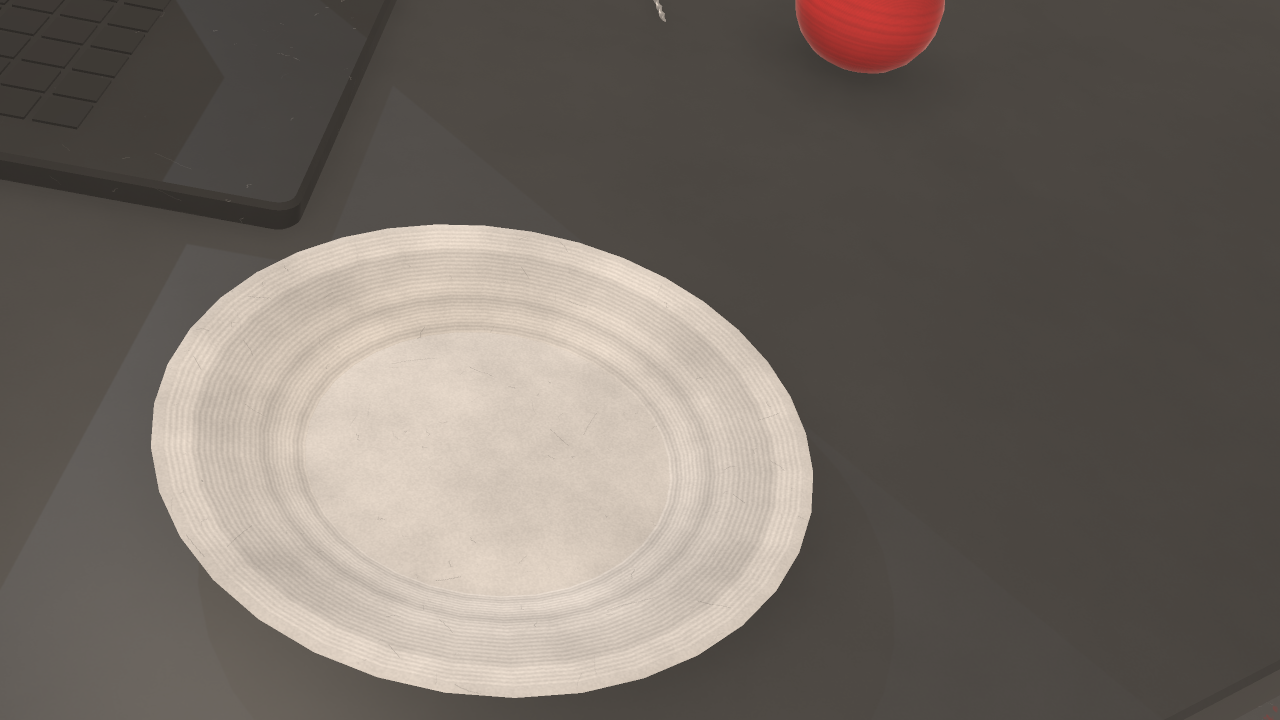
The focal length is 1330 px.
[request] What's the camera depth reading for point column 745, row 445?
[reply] 0.422 m from the camera.
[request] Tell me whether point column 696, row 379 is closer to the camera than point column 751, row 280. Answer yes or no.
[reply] yes
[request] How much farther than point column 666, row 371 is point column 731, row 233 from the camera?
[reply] Point column 731, row 233 is farther by 0.085 m.
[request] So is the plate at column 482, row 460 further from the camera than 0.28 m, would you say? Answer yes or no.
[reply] yes
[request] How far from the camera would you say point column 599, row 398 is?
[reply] Close to 0.439 m.
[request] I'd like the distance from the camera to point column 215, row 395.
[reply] The depth is 0.394 m.
